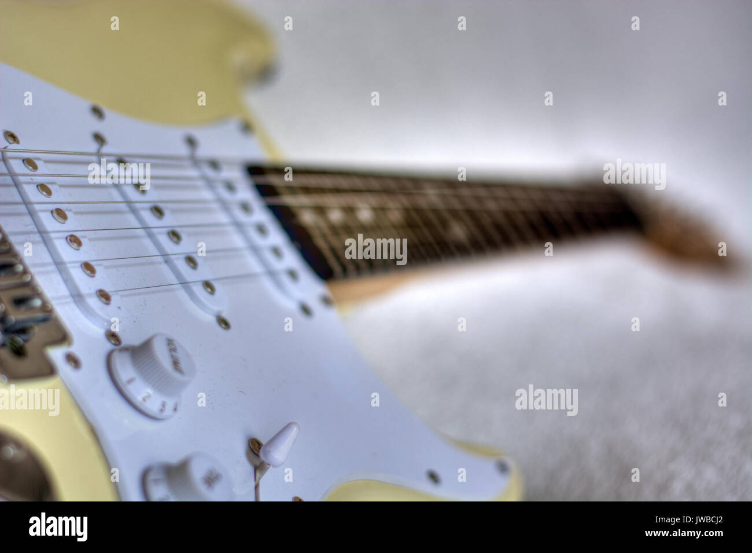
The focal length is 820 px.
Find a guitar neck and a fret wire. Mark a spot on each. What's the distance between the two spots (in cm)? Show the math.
Guitar neck: pixel (428, 216), depth: about 45.1 cm
Fret wire: pixel (414, 229), depth: about 43.7 cm
Difference across the image: about 1.2 cm
Depth difference = 45.1 - 43.7 = 1.4 cm
Distance = sqrt(difference across the image^2 + depth difference^2) = sqrt(1.2^2 + 1.4^2) = 1.8 cm
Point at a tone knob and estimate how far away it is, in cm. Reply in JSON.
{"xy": [188, 480], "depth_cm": 26.5}
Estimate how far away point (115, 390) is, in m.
0.277
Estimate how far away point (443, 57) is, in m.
0.653
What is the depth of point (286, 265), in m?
0.369
